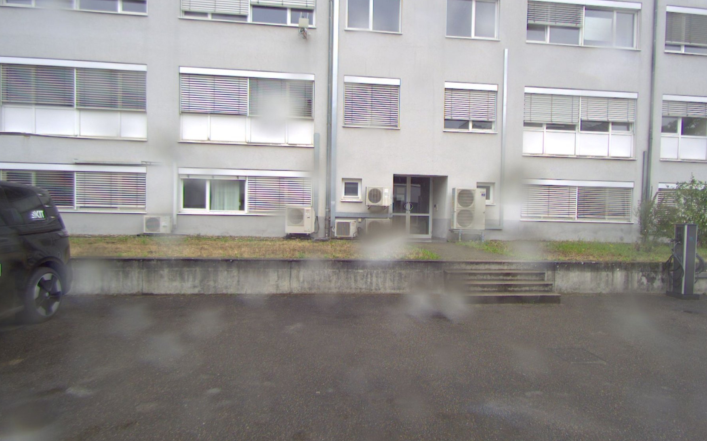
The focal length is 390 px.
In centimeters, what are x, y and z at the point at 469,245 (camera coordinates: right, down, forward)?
(323, 65, 1081)

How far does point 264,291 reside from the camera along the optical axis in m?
7.35

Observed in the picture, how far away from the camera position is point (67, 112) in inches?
482

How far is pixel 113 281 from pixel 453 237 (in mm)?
9407

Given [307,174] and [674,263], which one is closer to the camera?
[674,263]

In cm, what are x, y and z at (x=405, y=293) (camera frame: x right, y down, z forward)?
(104, 138, 768)

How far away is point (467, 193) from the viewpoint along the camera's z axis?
1297 centimetres

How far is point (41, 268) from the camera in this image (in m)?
5.43

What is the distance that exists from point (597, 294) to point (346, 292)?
16.7ft

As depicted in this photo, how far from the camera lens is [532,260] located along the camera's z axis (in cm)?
800

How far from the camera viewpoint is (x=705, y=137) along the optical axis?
48.0 ft

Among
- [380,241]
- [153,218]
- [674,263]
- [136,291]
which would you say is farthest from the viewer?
[153,218]

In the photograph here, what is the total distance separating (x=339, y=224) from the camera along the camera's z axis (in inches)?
500

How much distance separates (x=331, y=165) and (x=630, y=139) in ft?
35.9

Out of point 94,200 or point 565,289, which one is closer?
point 565,289

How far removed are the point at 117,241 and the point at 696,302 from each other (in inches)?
489

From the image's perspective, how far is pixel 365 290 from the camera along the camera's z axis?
761cm

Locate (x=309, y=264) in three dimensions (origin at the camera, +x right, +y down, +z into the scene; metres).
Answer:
(-0.86, 0.81, 7.53)

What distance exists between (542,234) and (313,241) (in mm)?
8394

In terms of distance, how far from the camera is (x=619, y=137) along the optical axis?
14.3 meters

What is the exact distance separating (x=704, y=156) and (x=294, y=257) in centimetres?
1625

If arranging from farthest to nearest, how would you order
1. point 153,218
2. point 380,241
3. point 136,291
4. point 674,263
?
point 153,218 > point 380,241 > point 674,263 > point 136,291

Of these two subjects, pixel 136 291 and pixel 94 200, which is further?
pixel 94 200
